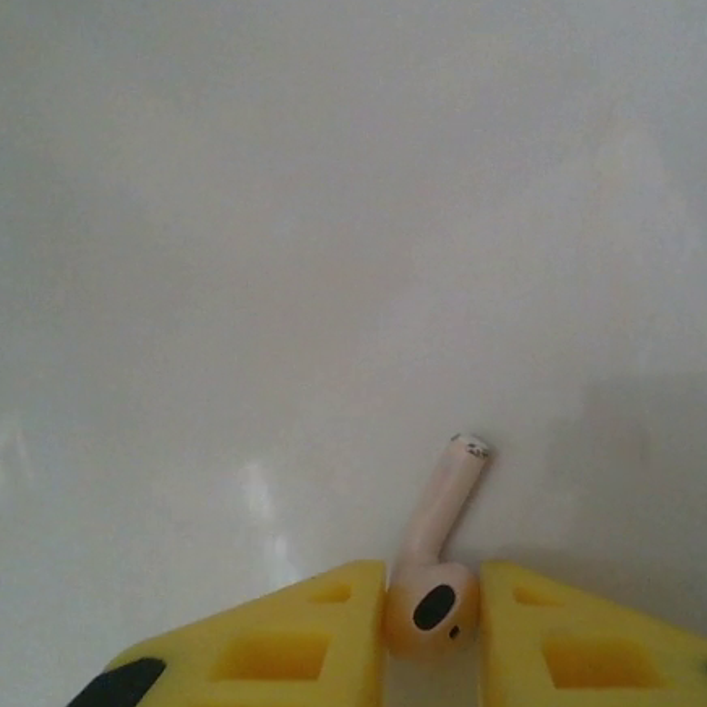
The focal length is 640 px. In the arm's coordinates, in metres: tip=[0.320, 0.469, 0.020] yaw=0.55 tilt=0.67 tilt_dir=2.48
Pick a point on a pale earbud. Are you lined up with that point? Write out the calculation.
Pale earbud: pixel (433, 595)
Going straight down, the gripper lands at: (434, 592)
Error right in the picture ≈ 0.002 m
Error up in the picture ≈ 0.001 m
Picture right, in the arm's axes = (cos(yaw), sin(yaw)) = (cos(0.55), sin(0.55)) = (0.853, 0.523)
Picture up, in the arm's axes = (-sin(yaw), cos(yaw)) = (-0.523, 0.853)
Move = error right × picture right + error up × picture up = 0.002 × (0.853, 0.523) + 0.001 × (-0.523, 0.853) = (0.001, 0.002) m
Goal = tip + move = (0.320, 0.469) + (0.001, 0.002) = (0.321, 0.471) m
Distance to move = √(0.001² + 0.002²) = 0.002 m
Lined up (within 0.02 m)? 0.002 < 0.02, so yes
